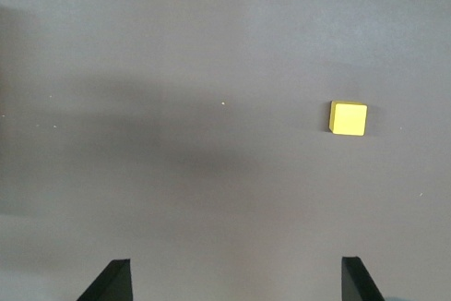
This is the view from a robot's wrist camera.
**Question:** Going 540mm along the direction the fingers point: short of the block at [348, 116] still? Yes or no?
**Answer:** no

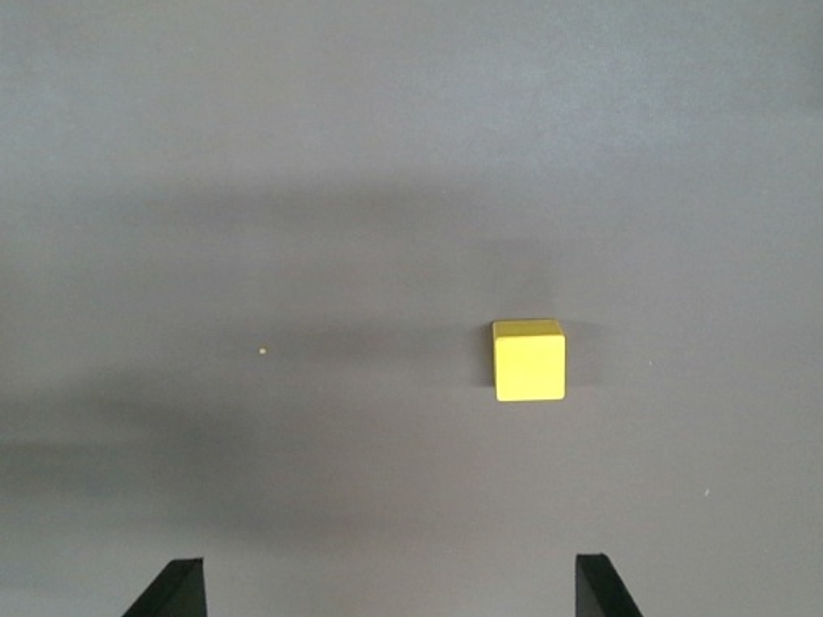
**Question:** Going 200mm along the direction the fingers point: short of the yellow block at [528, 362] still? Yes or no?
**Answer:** yes

